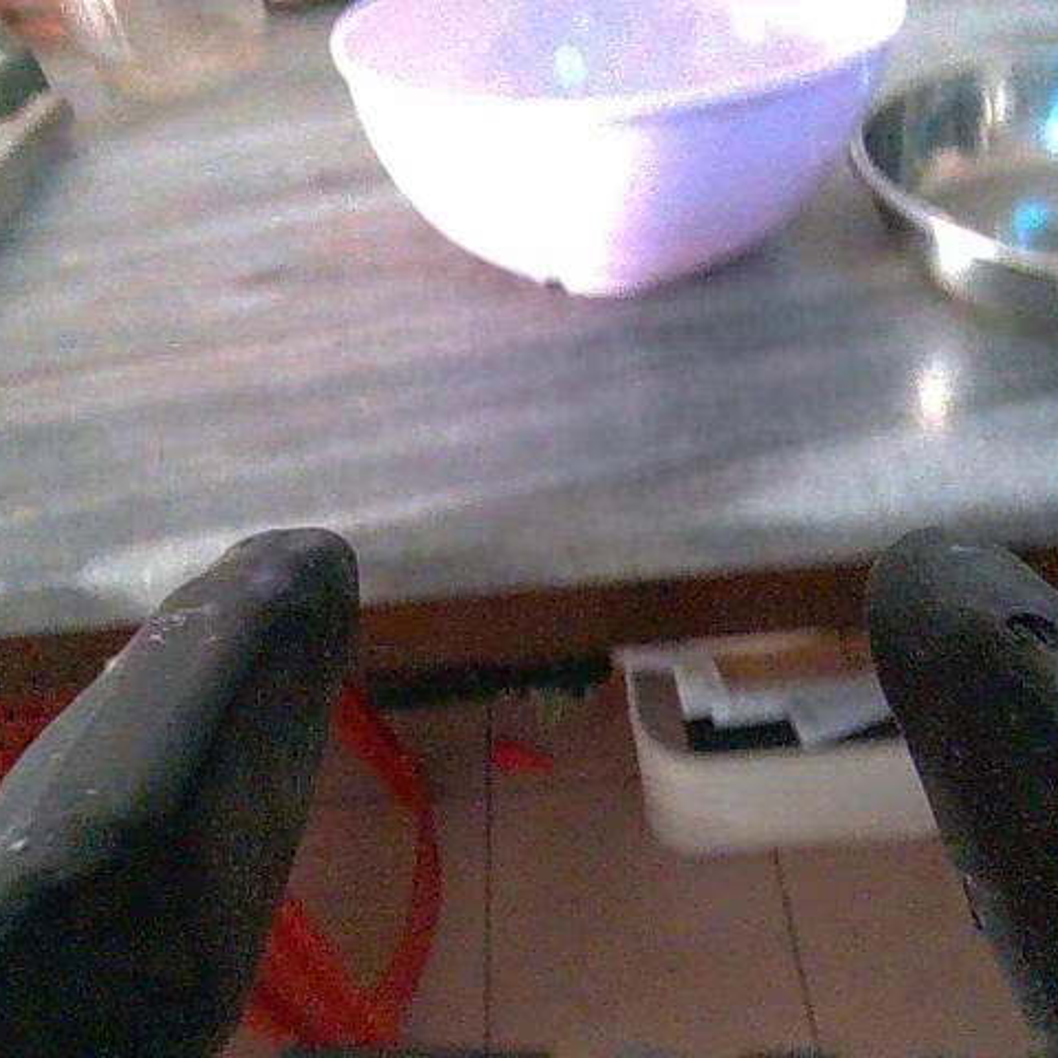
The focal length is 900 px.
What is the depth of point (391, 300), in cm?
24.3
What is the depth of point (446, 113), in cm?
18.2
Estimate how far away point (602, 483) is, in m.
0.18
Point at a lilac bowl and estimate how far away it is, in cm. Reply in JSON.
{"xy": [607, 122], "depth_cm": 17.1}
